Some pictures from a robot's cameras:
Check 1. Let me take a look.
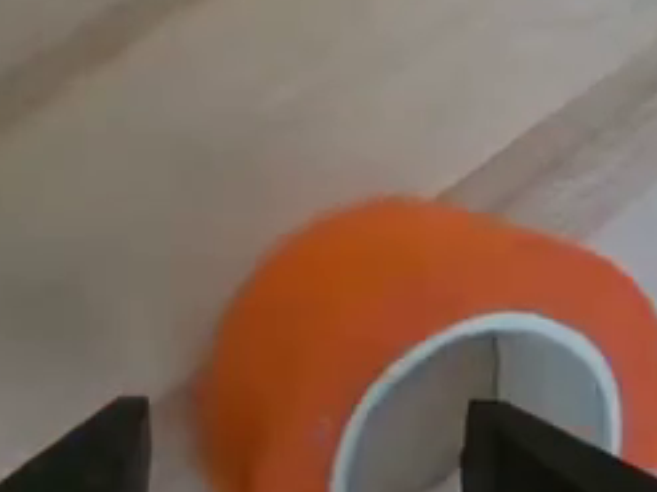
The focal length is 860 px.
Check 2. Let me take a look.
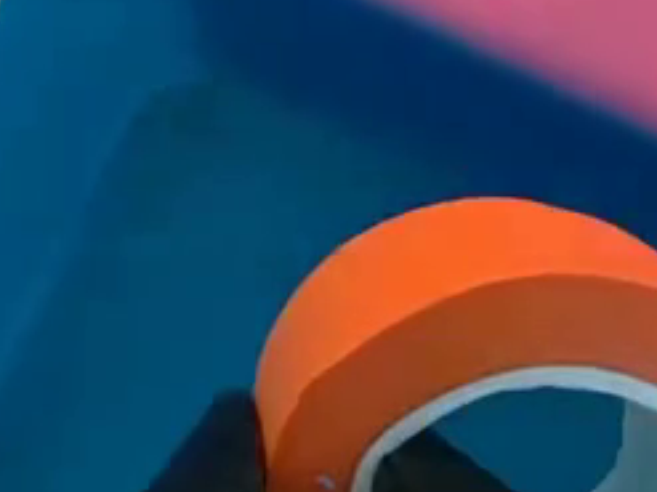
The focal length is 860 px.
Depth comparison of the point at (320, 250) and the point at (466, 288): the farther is the point at (320, 250).
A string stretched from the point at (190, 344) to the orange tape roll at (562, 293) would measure 0.123 m.
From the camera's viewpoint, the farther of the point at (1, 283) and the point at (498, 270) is the point at (1, 283).
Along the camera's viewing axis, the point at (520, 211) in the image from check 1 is 0.132 m out.
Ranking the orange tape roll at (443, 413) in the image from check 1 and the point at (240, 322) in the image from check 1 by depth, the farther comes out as the orange tape roll at (443, 413) in the image from check 1.
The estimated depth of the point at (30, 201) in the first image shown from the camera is 0.101 m.
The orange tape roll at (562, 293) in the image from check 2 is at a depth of 0.083 m.
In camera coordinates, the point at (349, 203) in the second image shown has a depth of 0.195 m.
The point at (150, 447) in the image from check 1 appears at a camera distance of 0.105 m.
